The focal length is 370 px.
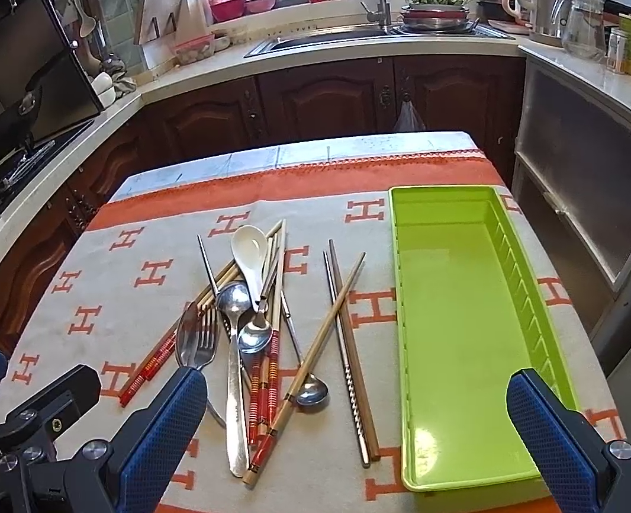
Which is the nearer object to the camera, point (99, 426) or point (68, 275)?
point (99, 426)

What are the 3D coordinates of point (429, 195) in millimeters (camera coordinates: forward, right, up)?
(382, 124, 67)

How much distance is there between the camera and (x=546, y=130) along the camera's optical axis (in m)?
0.749

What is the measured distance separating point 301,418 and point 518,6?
1.351 metres

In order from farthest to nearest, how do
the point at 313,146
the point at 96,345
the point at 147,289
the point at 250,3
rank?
the point at 250,3
the point at 313,146
the point at 147,289
the point at 96,345

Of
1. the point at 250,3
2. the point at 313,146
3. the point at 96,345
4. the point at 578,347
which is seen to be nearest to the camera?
the point at 578,347

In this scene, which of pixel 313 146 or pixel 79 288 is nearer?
pixel 79 288

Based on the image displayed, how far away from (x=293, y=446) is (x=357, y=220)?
0.270 meters

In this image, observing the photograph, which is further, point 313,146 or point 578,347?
point 313,146

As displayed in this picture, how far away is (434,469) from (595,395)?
150 millimetres

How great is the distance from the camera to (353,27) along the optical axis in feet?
3.816

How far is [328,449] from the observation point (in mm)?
238

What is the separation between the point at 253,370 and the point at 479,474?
0.647 feet

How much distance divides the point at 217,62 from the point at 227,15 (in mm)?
483

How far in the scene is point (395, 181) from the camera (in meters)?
0.483

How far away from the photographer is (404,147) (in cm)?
56.3

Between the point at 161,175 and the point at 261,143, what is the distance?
1.400 ft

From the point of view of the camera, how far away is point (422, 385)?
26.0 cm

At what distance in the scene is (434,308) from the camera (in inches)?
12.35

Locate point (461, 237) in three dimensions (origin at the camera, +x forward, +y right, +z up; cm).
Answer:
(37.6, 15.9, 2.1)

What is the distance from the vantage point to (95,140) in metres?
0.724

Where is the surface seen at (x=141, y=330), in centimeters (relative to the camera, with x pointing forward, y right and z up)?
(35.9, -19.1, -7.7)

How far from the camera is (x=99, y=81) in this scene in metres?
0.848
